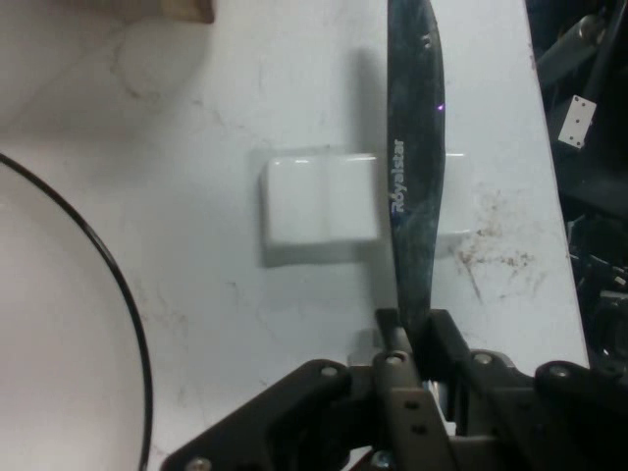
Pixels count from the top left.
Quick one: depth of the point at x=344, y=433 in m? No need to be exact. 0.13 meters
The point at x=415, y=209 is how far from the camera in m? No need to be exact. 0.18 meters
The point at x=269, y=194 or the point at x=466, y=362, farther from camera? the point at x=269, y=194
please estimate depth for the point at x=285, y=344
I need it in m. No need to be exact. 0.21 meters
